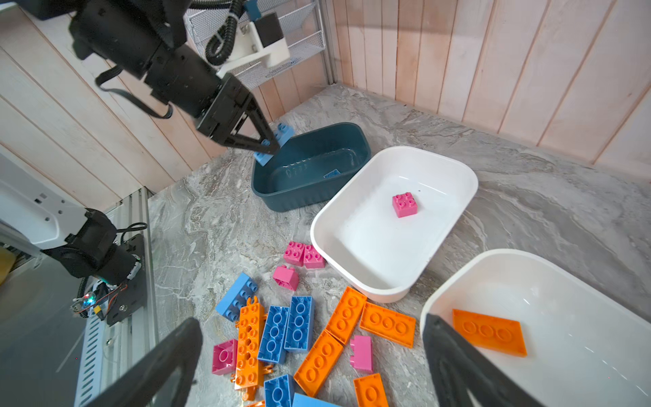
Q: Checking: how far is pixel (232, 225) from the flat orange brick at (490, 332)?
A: 45.3 cm
